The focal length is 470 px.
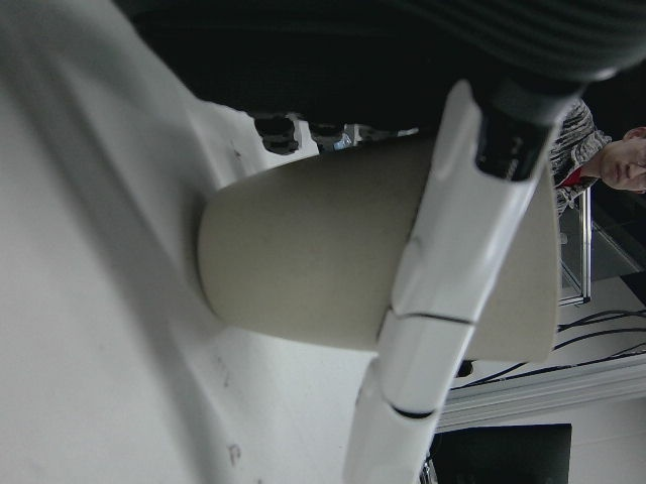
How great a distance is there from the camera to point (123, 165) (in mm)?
131

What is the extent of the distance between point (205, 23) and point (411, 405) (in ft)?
0.276

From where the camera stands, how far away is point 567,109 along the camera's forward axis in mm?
71

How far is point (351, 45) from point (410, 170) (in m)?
0.038

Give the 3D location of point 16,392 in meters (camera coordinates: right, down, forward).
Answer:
(-0.054, 0.027, 0.082)

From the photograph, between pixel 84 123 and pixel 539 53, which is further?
pixel 84 123

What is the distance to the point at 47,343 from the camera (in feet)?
0.300

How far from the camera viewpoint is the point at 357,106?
98 mm

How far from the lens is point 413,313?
90 millimetres

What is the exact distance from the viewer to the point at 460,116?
7.5cm

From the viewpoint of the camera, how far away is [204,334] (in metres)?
0.157

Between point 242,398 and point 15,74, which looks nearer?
point 15,74

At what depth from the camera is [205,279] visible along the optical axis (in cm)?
14.4

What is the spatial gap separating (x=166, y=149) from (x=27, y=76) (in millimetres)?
59

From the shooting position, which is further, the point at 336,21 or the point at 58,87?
the point at 58,87

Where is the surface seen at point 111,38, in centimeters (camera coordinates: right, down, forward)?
(-6.4, -6.0, 14.0)

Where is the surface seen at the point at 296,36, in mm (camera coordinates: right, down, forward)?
(-5, -35, 81)

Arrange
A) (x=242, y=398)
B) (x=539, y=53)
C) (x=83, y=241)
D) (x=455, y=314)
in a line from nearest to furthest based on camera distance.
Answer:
(x=539, y=53)
(x=455, y=314)
(x=83, y=241)
(x=242, y=398)

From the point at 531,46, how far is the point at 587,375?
27.28 inches

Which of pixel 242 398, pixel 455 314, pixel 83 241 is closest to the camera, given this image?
pixel 455 314

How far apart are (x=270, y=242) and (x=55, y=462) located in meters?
0.066

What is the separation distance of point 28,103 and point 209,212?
0.056 m

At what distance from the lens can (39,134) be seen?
4.00 inches
